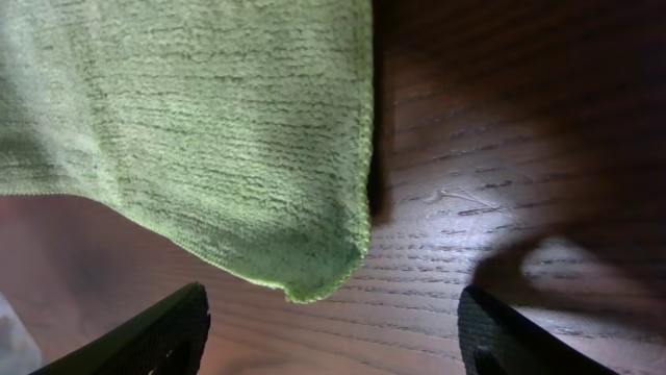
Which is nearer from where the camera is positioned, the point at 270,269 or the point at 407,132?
the point at 407,132

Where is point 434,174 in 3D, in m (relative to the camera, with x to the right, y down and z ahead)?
(0.028, -0.003, 0.089)

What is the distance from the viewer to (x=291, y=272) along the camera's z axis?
11.6 cm

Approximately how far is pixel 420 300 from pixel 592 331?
0.044 metres

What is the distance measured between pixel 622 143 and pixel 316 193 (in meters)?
0.076

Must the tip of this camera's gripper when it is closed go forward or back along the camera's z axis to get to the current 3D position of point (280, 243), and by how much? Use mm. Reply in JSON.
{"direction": "forward", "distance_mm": 28}

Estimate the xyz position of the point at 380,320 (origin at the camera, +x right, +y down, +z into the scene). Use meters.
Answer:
(0.018, 0.049, 0.122)

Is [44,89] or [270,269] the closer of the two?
[270,269]

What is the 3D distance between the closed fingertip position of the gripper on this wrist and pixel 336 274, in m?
0.013

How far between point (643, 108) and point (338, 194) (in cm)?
7.1

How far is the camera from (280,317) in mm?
157

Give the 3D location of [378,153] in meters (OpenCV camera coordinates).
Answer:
(0.014, -0.009, 0.096)

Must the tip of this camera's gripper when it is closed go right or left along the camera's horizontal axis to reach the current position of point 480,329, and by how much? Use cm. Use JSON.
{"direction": "right", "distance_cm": 3.6}

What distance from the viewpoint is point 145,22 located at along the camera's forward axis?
4.95 inches

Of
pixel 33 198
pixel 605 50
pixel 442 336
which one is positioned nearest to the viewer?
pixel 605 50

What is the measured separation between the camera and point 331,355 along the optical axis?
147mm

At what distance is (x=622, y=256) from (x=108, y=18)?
18.7 centimetres

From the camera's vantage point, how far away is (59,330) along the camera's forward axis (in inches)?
19.60

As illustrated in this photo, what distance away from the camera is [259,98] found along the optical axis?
110 mm

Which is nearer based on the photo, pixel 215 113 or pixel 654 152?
pixel 654 152

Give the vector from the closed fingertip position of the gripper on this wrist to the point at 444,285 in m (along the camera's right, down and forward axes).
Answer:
(0.035, -0.005, 0.006)

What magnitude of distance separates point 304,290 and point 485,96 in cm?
7.7

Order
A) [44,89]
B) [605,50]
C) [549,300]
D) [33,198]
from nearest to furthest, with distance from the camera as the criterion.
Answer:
[605,50] < [549,300] < [44,89] < [33,198]

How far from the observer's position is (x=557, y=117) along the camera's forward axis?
70 millimetres

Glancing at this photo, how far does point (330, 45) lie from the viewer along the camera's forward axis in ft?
0.295

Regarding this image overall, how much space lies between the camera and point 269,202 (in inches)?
4.83
